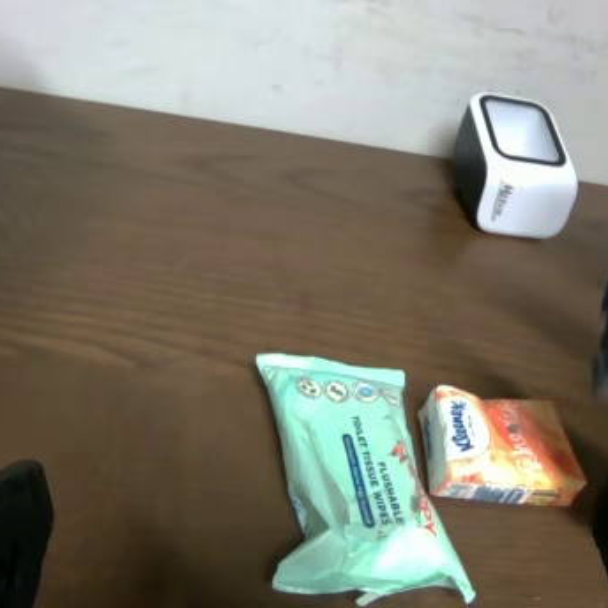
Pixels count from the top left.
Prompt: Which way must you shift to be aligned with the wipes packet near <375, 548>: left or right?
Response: right

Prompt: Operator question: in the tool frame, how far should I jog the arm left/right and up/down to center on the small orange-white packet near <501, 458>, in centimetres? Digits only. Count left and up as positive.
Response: -8.9, -12.2

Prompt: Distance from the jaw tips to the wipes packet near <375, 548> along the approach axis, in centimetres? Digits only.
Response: 9.0

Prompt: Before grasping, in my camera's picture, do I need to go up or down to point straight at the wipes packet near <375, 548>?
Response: down

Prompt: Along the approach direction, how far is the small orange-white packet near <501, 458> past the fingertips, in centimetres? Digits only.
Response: 14.2

